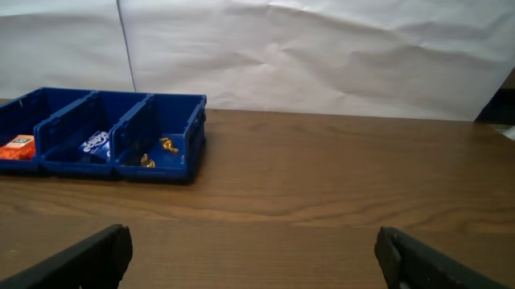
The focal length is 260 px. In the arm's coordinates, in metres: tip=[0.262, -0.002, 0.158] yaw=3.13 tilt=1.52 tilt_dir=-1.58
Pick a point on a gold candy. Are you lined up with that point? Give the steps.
Gold candy: pixel (166, 144)
Going straight down, the gripper lands: below the image
Offset right in the image: about -0.157 m
Offset up in the image: about 0.319 m
Image right, in the arm's axes = (cos(yaw), sin(yaw)) = (cos(3.13), sin(3.13)) = (-1.000, 0.012)
Image up, in the arm's axes = (-sin(yaw), cos(yaw)) = (-0.012, -1.000)
Move = offset right * image right + offset up * image up = -0.157 * (-1.000, 0.012) + 0.319 * (-0.012, -1.000) = (0.153, -0.321) m
Target = tip + move = (0.262, -0.002) + (0.153, -0.321) = (0.415, -0.323) m
Distance to move = sqrt(0.153^2 + (-0.321)^2) = 0.356 m
Lined up (within 0.02 m)? 0.356 >= 0.02, so no
